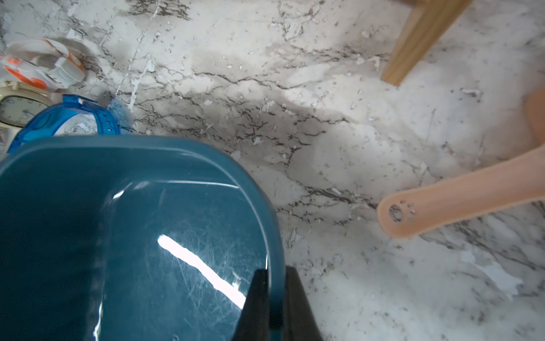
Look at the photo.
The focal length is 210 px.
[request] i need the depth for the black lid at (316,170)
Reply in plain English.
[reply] This image doesn't seem to have a black lid in it.
